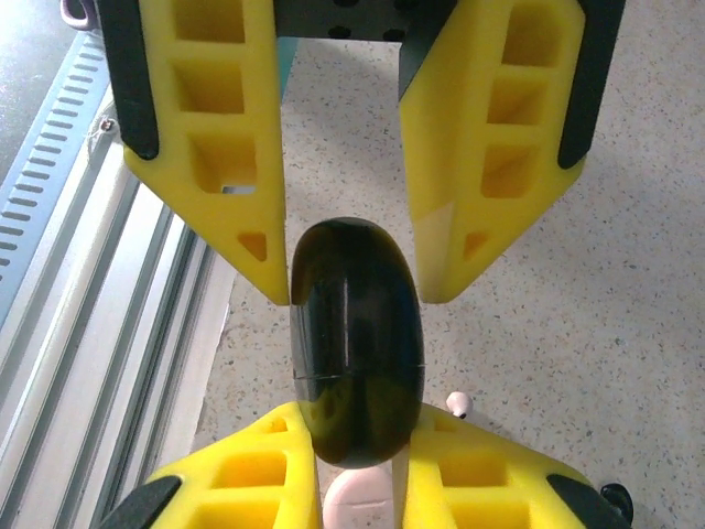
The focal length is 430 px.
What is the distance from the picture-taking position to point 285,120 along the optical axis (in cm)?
34.3

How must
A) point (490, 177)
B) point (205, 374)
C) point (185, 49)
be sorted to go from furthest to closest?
point (205, 374) > point (490, 177) > point (185, 49)

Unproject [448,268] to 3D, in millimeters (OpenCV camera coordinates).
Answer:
(18, 0, 84)

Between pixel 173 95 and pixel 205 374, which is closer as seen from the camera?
pixel 173 95

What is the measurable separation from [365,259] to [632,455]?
1.023 feet

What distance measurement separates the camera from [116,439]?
0.252 metres

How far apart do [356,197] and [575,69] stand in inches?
10.08

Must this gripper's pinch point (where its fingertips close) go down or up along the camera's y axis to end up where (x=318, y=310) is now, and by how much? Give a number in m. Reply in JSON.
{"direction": "up", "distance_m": 0.028}

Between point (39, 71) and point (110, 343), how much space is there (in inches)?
8.99

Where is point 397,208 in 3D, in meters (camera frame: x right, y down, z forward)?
(0.033, -0.046, 0.328)

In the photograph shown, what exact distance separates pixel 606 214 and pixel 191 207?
1.197 feet

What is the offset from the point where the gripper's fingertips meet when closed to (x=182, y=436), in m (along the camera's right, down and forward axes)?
(-0.105, 0.067, 0.166)

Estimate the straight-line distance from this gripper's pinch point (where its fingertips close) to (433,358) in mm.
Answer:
209

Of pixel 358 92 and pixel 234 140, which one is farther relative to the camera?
pixel 358 92

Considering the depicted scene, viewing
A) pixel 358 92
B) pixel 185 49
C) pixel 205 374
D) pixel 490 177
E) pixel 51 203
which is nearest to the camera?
pixel 185 49

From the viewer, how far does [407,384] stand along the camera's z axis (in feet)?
0.226

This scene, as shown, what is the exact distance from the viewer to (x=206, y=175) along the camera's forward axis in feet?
0.256

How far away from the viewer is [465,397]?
0.907ft

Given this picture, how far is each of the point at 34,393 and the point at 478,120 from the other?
0.972ft

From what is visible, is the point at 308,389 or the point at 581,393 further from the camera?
the point at 581,393

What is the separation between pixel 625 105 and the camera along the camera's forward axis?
0.394 metres

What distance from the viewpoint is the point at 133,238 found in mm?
295

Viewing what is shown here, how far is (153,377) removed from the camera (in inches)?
10.60

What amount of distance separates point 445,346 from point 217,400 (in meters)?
0.153

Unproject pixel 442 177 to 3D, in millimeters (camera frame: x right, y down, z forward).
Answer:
(17, -18, 85)

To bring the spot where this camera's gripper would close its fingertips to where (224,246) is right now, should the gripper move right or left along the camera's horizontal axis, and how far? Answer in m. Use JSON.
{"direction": "left", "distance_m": 0.024}

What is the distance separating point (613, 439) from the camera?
0.289 metres
